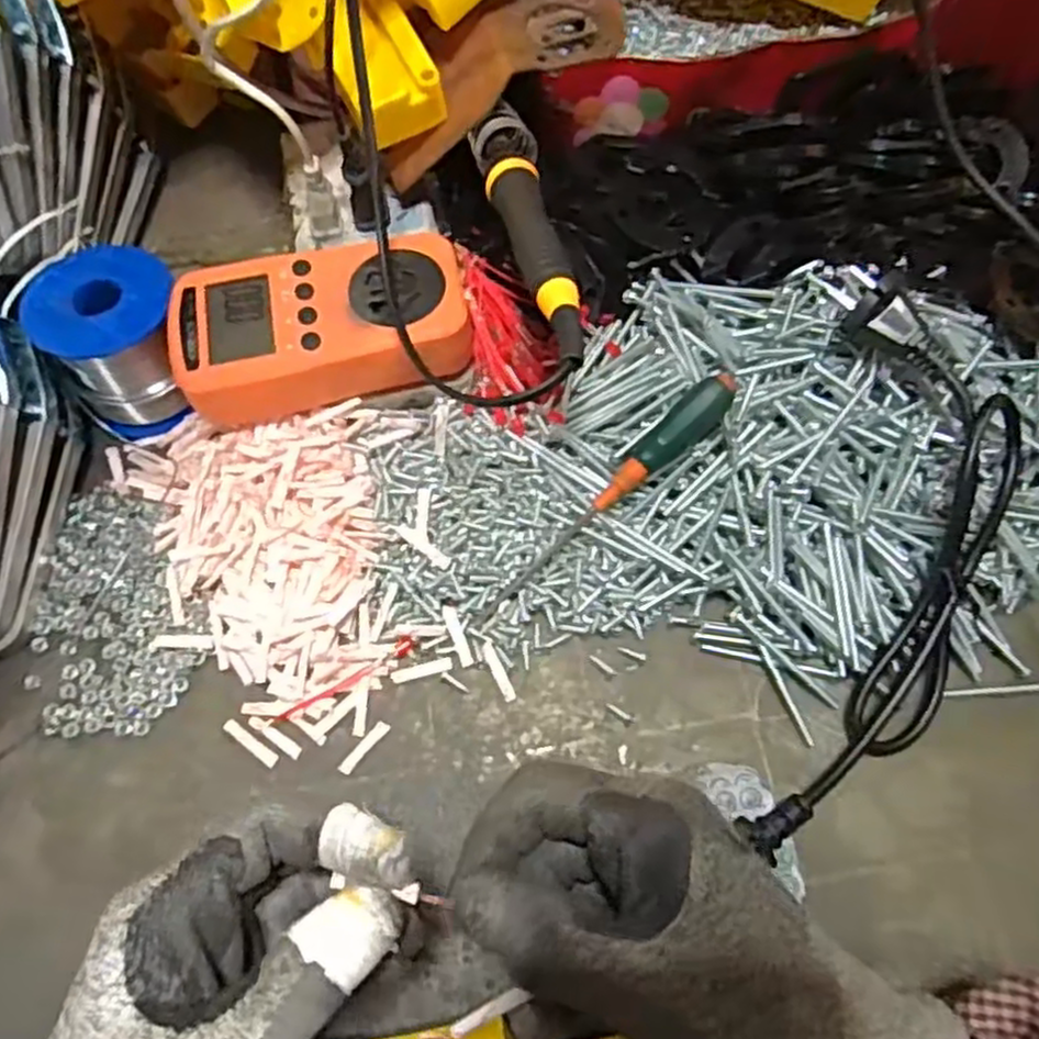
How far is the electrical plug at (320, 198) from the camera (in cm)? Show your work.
Edges: (310, 152), (330, 240)
Actual span across the view ≈ 4.5 cm
Span in pixels = √((330 - 310)² + (240 - 152)²) = 90 px
Focal length ≈ 800 px
Distance from the camera = focal length × actual span / span in pixels = 800 × 4.5 / 90 = 40.0 cm
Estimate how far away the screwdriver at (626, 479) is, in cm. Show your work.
Edges: (486, 620), (731, 376)
Actual span across the view ≈ 15.1 cm
Span in pixels = √((731 - 486)² + (620 - 376)²) = 346 px
Distance from the camera = focal length × actual span / span in pixels = 800 × 15.1 / 346 = 34.9 cm
